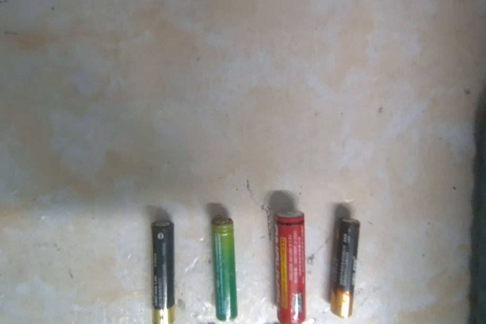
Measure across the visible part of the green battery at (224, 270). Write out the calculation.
True size ≈ 4.4 cm
Edge pixels: (222, 216), (226, 320)
Size in the image = √((226 - 222)² + (320 - 216)²) = 104 px
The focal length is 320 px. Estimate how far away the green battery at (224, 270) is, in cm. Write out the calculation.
Distance = focal length · true size / size in the image = 320 · 4.4 / 104 = 13.5 cm
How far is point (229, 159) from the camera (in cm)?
14.7
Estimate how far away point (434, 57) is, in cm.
15.1
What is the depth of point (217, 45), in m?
0.141
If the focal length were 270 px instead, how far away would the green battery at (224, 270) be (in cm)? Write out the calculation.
Distance = focal length · true size / size in the image = 270 · 4.4 / 104 = 11.4 cm
